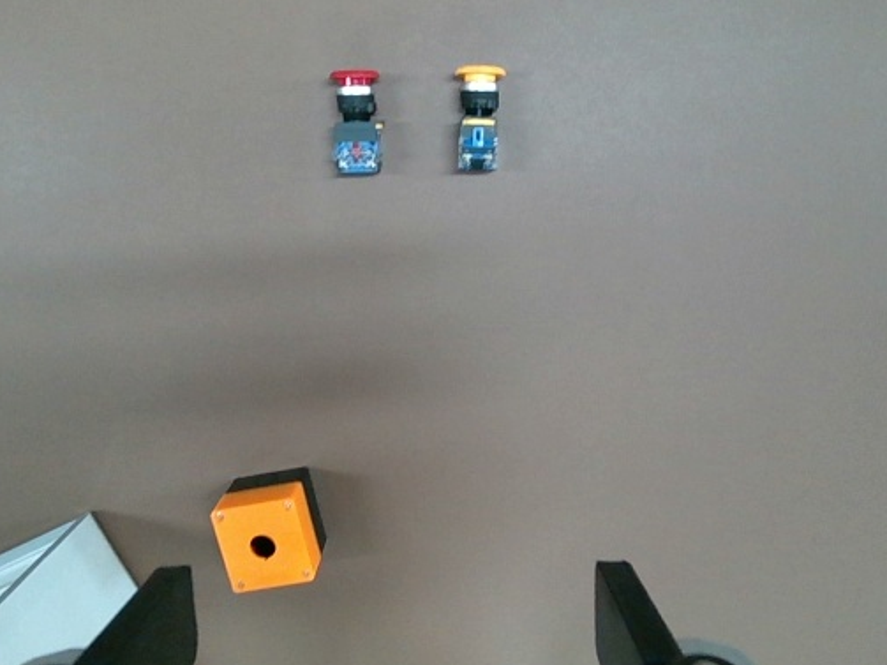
[request] Edge to edge, how wide is the orange box near column 268, row 528 in centimetres? Return JSON.
[reply] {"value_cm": 8.6}
[request] What is the distance between the camera and the orange box near column 268, row 528 in centimetres? Return JSON.
[reply] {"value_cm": 56.6}
